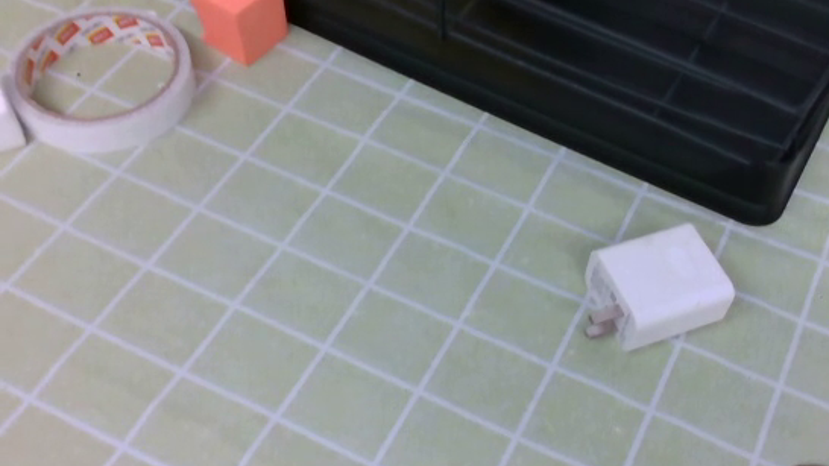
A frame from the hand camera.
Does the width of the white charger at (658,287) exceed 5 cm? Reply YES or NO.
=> YES
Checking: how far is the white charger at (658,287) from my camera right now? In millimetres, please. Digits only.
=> 434
